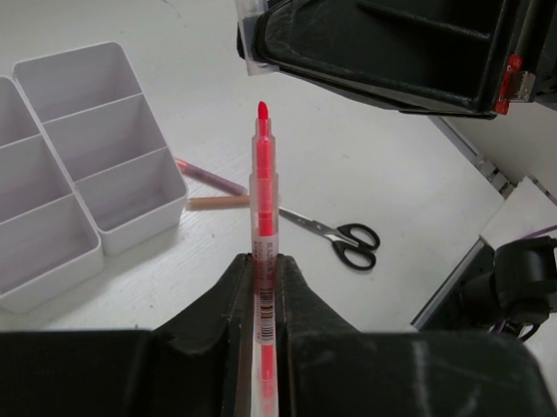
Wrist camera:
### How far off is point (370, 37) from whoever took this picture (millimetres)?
128 millimetres

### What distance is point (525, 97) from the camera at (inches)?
5.2 inches

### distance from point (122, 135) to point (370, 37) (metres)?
0.340 metres

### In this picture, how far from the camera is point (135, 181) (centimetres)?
39.9 centimetres

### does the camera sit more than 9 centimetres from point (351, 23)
Yep

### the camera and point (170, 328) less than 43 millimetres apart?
Nope

